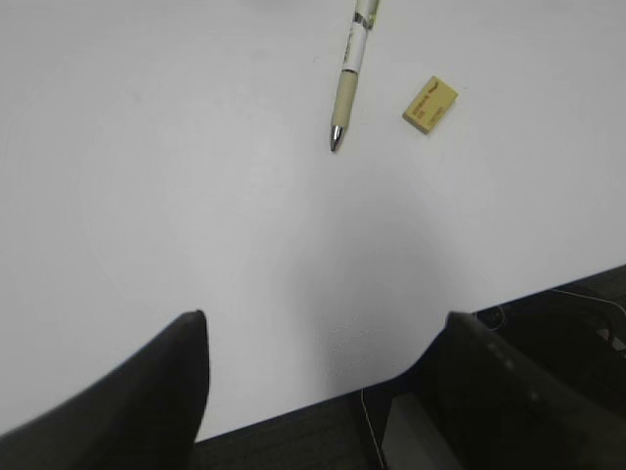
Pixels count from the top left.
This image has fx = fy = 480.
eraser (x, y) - (429, 103)
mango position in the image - Can't see any mango
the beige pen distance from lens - 12.0 inches
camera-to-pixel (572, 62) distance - 11.8 inches
